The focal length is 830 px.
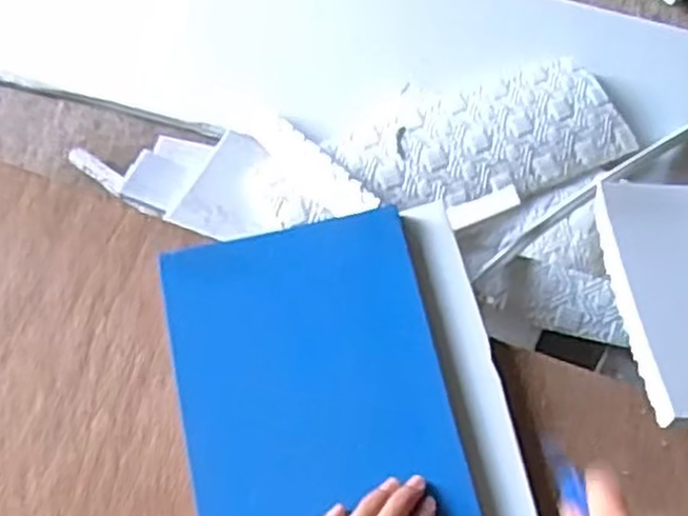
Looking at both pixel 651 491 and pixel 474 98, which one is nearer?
pixel 651 491

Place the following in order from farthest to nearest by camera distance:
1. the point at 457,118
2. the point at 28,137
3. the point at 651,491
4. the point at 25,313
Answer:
the point at 28,137 > the point at 457,118 > the point at 25,313 > the point at 651,491

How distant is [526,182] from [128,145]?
325mm

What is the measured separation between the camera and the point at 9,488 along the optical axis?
0.506 metres

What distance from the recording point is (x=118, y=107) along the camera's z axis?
28.67 inches

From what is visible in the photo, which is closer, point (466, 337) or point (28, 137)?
point (466, 337)

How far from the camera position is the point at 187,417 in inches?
19.24

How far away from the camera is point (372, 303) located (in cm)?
51.6

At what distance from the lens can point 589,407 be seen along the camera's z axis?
0.498 meters

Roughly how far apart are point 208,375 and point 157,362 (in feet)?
0.167

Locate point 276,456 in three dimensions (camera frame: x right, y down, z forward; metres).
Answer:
(-0.037, 0.113, 0.481)

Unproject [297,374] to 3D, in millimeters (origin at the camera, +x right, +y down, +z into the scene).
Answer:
(-26, 69, 503)

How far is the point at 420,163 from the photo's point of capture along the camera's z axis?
0.632m

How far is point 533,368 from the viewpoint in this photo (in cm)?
51.0

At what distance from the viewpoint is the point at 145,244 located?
0.566 metres

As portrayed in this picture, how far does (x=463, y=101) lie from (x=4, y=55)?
15.79 inches

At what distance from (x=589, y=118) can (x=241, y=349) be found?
0.335 m

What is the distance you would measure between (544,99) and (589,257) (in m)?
0.137

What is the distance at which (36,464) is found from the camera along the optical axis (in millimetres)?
512

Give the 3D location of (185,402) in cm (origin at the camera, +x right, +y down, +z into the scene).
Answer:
(-8.9, 8.3, 49.2)

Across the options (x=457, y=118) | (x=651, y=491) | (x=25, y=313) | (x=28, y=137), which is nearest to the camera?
(x=651, y=491)

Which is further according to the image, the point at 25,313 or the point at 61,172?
the point at 61,172

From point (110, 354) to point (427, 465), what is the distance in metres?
0.209
